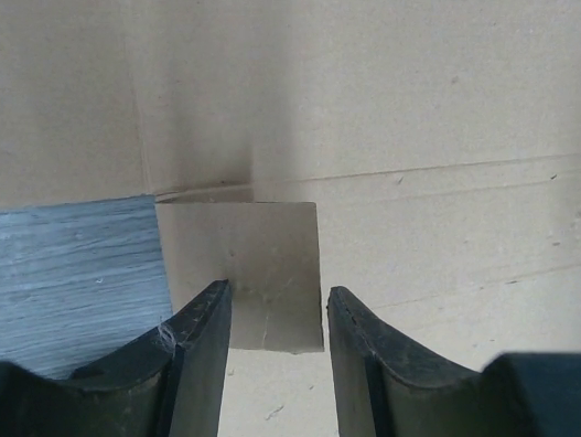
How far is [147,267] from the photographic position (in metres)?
0.16

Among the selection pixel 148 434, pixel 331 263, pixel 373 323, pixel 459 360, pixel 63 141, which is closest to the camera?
pixel 148 434

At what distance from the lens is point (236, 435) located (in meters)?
0.20

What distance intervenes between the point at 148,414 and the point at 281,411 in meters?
0.16

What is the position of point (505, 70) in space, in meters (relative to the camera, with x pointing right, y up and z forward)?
(0.084, 0.058, 0.172)

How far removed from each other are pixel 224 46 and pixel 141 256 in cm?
7.8

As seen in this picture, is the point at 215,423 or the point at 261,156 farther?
the point at 261,156

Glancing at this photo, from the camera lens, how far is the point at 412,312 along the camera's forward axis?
0.672 feet

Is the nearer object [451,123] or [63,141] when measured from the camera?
[63,141]

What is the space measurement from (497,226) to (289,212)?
0.374 feet

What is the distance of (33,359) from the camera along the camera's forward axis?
158mm

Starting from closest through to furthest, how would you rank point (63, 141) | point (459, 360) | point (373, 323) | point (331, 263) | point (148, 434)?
point (148, 434) → point (373, 323) → point (63, 141) → point (331, 263) → point (459, 360)

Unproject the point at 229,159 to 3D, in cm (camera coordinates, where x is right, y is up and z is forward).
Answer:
(-2.1, 2.1, 15.3)

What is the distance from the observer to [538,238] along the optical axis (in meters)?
0.21

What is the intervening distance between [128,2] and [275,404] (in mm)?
173

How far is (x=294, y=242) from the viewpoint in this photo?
0.14m

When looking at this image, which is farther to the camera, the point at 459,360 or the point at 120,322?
the point at 459,360

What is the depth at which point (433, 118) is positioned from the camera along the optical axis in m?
0.17

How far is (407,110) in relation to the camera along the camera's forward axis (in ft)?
0.54

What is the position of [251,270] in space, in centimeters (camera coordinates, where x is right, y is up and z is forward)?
(-1.3, -1.8, 14.4)

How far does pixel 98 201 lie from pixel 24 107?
35mm

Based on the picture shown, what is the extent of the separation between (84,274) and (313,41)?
0.372 feet

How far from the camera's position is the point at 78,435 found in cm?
4.6
